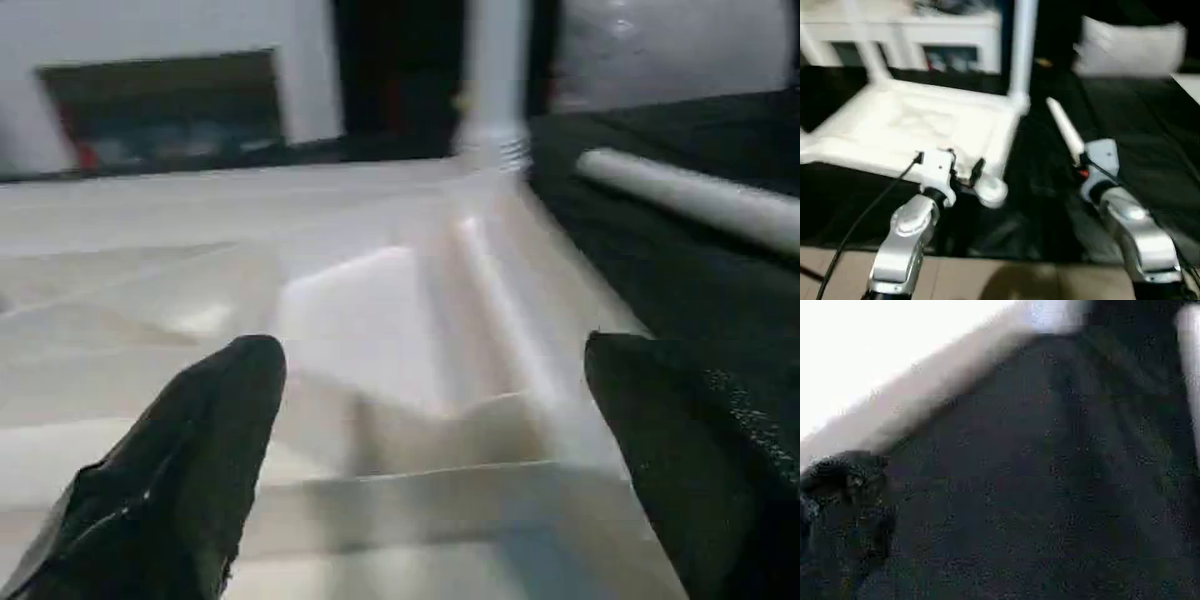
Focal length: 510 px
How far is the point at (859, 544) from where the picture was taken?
~3.5 inches
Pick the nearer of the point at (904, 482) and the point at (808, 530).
The point at (808, 530)
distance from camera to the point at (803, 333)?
~12.8 inches
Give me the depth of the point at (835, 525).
~3.2 inches
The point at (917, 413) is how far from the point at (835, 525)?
~7.8 inches
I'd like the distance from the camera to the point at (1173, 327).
~15.2 inches
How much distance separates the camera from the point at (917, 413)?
~10.9 inches
